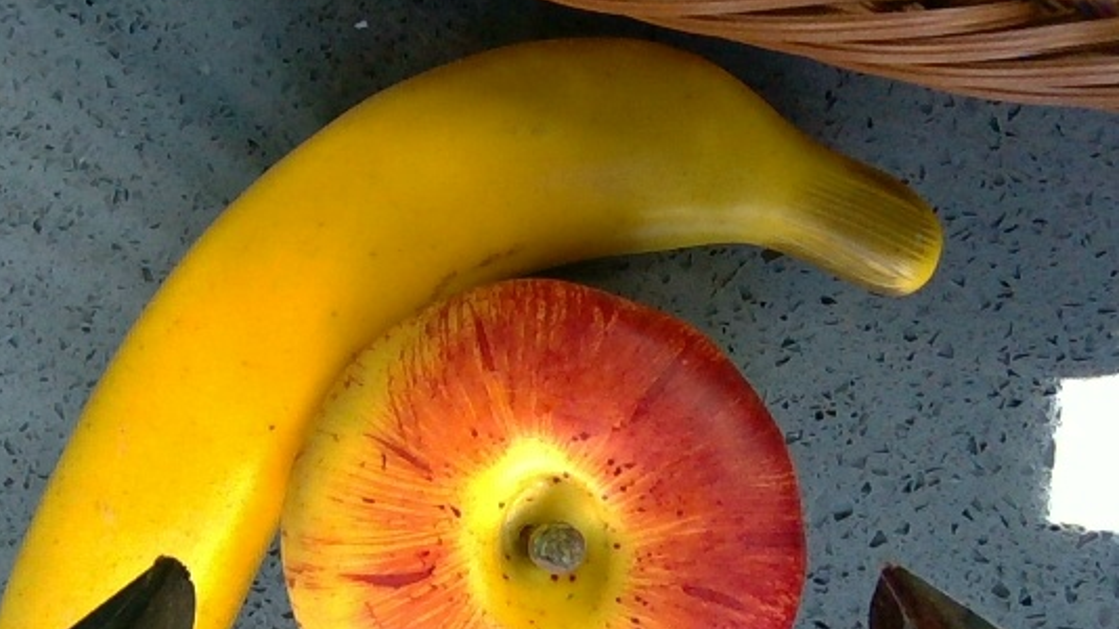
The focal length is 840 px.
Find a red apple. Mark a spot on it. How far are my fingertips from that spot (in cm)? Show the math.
Where the fingertips would meet: at (520, 591), depth ≈ 10.2 cm
Red apple: at (543, 548), depth ≈ 10.0 cm
Forward = object depth - fingertip depth = 10.0 - 10.2 = -0.2 cm
Right of the fingertips ≈ 0.3 cm
Down from the fingertips ≈ -0.6 cm
Distance = sqrt(forward^2 + right^2 + down^2) = sqrt((-0.2)^2 + 0.3^2 + (-0.6)^2) = 0.7 cm
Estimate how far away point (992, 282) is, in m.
0.15
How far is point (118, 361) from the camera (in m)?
0.14
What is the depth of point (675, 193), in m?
0.13
